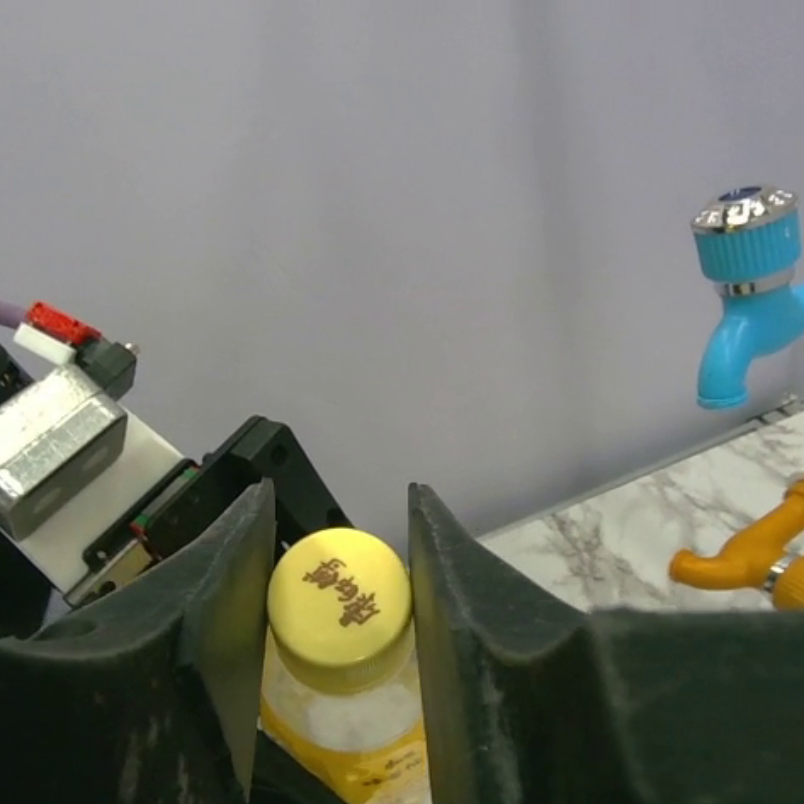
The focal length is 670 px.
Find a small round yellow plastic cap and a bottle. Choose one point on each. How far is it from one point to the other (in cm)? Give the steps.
Small round yellow plastic cap: pixel (339, 587), depth ~ 12.8 cm
Bottle: pixel (342, 709), depth ~ 15.2 cm
Offset in the image plane ~ 3.5 cm
Depth offset = 15.2 - 12.8 = 2.4 cm
Total distance = sqrt(offset in the image plane**2 + depth offset**2) = sqrt(3.5**2 + 2.4**2) = 4.2 cm
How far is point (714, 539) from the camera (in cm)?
71.6
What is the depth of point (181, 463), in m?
0.24
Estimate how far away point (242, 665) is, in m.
0.10
